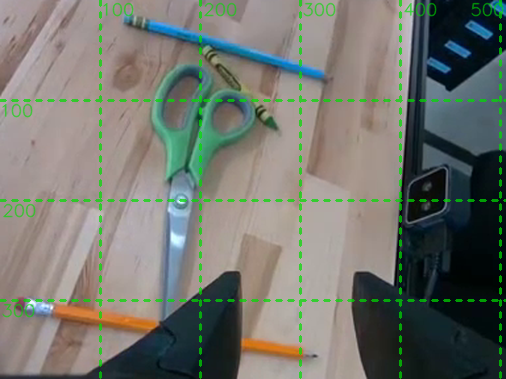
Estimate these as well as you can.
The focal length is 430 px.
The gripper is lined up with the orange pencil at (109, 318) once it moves 10.2 cm left and 8.6 cm down.
